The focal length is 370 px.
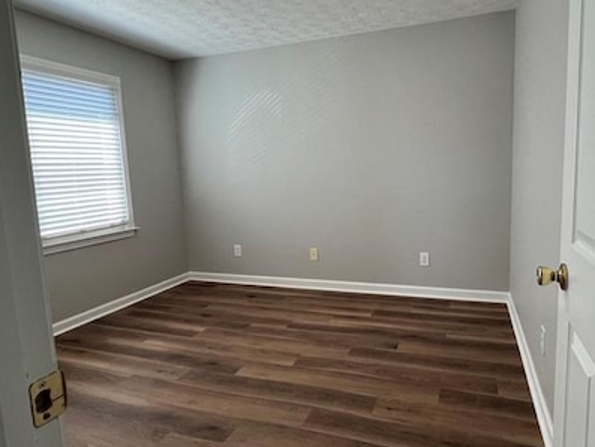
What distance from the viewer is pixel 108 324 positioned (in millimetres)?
3366

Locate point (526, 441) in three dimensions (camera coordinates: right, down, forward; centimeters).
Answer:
(103, 96, 154)

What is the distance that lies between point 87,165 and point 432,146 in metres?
3.04

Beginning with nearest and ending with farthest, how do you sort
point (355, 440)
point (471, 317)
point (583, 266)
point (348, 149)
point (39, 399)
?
1. point (39, 399)
2. point (583, 266)
3. point (355, 440)
4. point (471, 317)
5. point (348, 149)

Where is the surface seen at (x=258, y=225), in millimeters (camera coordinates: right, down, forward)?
(-379, 14, 4042)

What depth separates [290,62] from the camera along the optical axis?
3561 mm

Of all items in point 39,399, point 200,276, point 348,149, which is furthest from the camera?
point 200,276

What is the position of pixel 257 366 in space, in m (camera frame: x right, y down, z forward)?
(-0.23, 0.92, 2.44)

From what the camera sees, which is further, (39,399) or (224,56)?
(224,56)

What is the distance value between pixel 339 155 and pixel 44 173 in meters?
2.41

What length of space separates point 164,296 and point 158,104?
2.01 m

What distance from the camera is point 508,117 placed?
2.83 meters

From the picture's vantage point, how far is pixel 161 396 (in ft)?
7.31

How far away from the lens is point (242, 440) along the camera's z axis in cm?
179

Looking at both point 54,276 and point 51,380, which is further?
point 54,276

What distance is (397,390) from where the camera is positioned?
202cm

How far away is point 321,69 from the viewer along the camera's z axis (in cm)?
345

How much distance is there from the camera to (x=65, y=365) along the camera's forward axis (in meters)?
2.70

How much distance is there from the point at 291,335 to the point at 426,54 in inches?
102

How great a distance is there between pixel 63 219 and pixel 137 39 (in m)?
1.72

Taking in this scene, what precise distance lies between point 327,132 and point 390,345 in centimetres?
204

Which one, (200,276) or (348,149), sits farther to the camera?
(200,276)

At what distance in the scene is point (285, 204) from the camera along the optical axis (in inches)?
152
